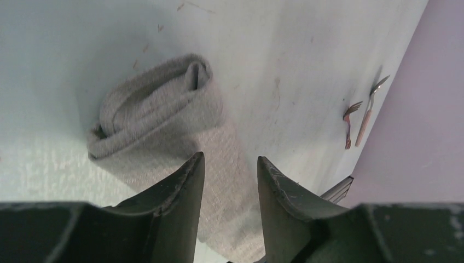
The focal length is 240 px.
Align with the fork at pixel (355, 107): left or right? right
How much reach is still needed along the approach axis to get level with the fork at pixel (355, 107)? 25.4 centimeters
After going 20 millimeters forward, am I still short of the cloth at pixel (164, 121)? no
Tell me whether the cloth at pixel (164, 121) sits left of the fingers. yes
